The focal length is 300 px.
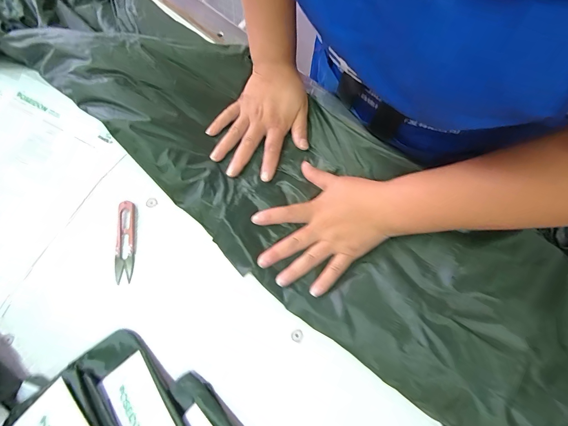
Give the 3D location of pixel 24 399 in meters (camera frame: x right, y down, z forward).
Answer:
(-0.272, 0.195, 0.311)

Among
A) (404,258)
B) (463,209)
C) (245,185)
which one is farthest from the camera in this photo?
(245,185)

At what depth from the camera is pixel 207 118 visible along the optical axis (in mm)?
409

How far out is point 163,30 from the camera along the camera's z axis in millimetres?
430

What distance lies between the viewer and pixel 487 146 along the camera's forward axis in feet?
1.043

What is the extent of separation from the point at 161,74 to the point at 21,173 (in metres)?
0.238

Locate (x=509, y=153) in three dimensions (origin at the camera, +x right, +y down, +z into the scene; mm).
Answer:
(199, -52, 262)

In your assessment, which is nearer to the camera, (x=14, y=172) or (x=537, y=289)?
(x=537, y=289)

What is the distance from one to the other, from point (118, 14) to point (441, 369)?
1.992 ft

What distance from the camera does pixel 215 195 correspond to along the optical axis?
357 millimetres

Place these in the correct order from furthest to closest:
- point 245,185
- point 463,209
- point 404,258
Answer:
point 245,185
point 404,258
point 463,209

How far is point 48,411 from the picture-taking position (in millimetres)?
295

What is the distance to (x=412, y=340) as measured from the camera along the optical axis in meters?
0.292

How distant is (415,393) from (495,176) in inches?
8.50

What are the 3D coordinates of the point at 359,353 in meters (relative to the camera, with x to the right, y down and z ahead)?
(0.077, 0.142, 0.300)

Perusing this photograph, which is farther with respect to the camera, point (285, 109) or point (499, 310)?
point (285, 109)

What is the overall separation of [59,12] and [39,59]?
128 mm

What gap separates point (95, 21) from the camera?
1.556 ft

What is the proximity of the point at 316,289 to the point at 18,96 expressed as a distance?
0.512 m

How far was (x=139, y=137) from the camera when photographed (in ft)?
1.160

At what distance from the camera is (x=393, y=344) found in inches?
11.46

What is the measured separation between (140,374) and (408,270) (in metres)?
0.309

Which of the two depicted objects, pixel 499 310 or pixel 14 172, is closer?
pixel 499 310
